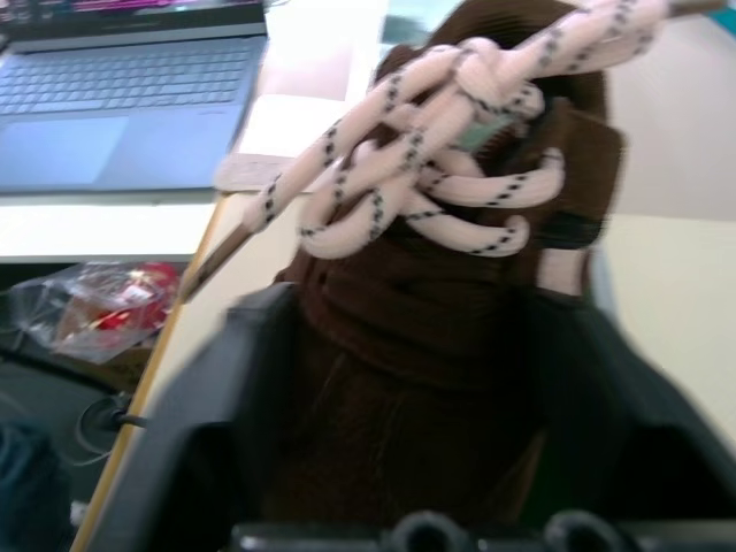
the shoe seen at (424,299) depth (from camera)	9.1 cm
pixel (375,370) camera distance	9.2 cm
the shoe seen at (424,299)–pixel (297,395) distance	3.2 cm
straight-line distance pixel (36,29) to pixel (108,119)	19.8 cm
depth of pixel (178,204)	35.2 cm
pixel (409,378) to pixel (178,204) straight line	31.4 cm
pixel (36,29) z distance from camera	49.6 cm
